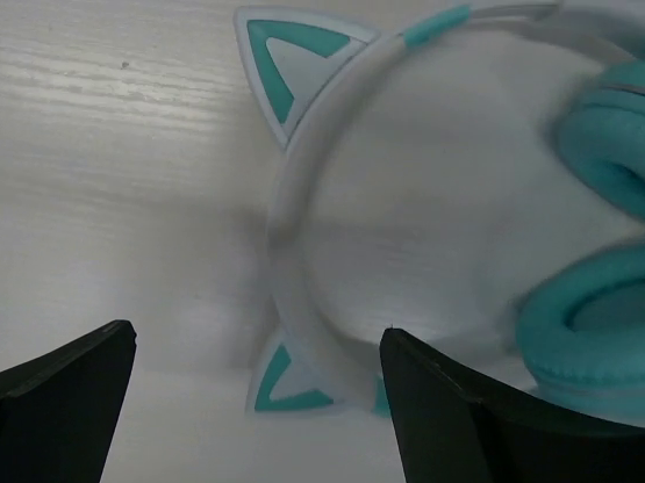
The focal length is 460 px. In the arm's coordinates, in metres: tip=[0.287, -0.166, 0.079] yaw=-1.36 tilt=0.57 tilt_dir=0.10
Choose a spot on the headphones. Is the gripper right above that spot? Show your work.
Headphones: pixel (581, 319)
Going straight down, the gripper lands at: (250, 273)
Offset right in the image ≈ 0.141 m
Offset up in the image ≈ -0.012 m
Image right, in the arm's axes = (cos(yaw), sin(yaw)) = (cos(-1.36), sin(-1.36)) = (0.209, -0.978)
Image up, in the arm's axes = (-sin(yaw), cos(yaw)) = (0.978, 0.209)
Move = offset right × image right + offset up × image up = 0.141 × (0.209, -0.978) + (-0.012) × (0.978, 0.209) = (0.018, -0.140) m
New position = tip + move = (0.287, -0.166) + (0.018, -0.140) = (0.305, -0.306) m
Length of the move = √(0.018² + (-0.140)²) = 0.141 m
Lined up (within 0.02 m)? 0.141 ≥ 0.02, so no
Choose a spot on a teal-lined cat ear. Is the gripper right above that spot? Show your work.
Teal-lined cat ear: pixel (281, 388)
Going straight down, the gripper lands at: (250, 273)
Offset right in the image ≈ 0.013 m
Offset up in the image ≈ -0.048 m
Image right, in the arm's axes = (cos(yaw), sin(yaw)) = (cos(-1.36), sin(-1.36)) = (0.209, -0.978)
Image up, in the arm's axes = (-sin(yaw), cos(yaw)) = (0.978, 0.209)
Move = offset right × image right + offset up × image up = 0.013 × (0.209, -0.978) + (-0.048) × (0.978, 0.209) = (-0.044, -0.023) m
New position = tip + move = (0.287, -0.166) + (-0.044, -0.023) = (0.243, -0.189) m
Length of the move = √((-0.044)² + (-0.023)²) = 0.050 m
Lined up (within 0.02 m)? 0.050 ≥ 0.02, so no
